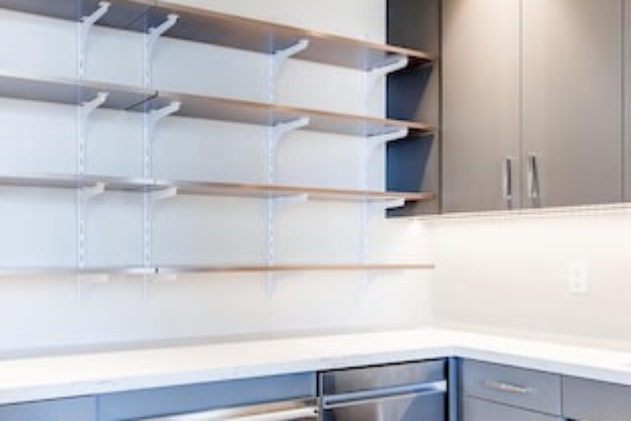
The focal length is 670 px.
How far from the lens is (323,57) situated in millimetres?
2979

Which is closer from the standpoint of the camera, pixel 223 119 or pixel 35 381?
pixel 35 381

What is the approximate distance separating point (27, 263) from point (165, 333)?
607 millimetres

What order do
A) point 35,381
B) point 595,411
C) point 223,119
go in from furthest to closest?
point 223,119
point 595,411
point 35,381

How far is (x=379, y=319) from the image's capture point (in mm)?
3189

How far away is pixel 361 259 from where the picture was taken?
10.3 feet

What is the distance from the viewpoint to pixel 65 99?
7.40 ft

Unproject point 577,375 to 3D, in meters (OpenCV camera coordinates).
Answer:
(0.80, 0.52, 2.22)

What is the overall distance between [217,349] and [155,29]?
1188 mm

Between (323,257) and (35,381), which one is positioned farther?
(323,257)

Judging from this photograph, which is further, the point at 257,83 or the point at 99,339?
the point at 257,83

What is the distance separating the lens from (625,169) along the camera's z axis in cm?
242

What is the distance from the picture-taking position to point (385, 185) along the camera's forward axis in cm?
327

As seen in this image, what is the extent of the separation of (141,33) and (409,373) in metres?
1.59

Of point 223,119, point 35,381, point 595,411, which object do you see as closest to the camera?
point 35,381

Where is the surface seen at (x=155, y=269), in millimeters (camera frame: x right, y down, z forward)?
(-542, 200, 2209)

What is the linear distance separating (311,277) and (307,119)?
0.70m

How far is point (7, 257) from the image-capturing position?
84.2 inches

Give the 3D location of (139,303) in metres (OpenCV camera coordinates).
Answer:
(-0.66, 0.35, 2.45)

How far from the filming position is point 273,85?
2.88 metres

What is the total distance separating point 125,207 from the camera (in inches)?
95.4

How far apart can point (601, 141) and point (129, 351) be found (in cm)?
176

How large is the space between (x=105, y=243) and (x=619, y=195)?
176 cm
